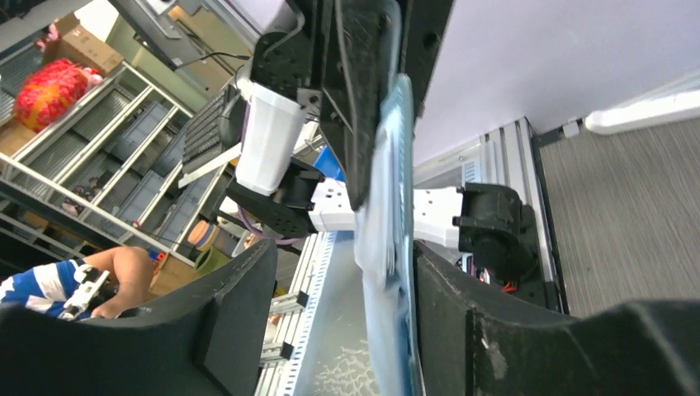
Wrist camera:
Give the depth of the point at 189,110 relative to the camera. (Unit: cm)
Maybe 408.3 cm.
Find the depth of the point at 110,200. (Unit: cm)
Its depth is about 329.4 cm.
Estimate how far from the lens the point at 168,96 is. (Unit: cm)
Its depth is about 392.0 cm.
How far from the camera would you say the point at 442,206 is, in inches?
It's 16.8 in away.
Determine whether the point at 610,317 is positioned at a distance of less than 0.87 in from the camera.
No.
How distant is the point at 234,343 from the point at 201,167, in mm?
It comes to 769 mm.
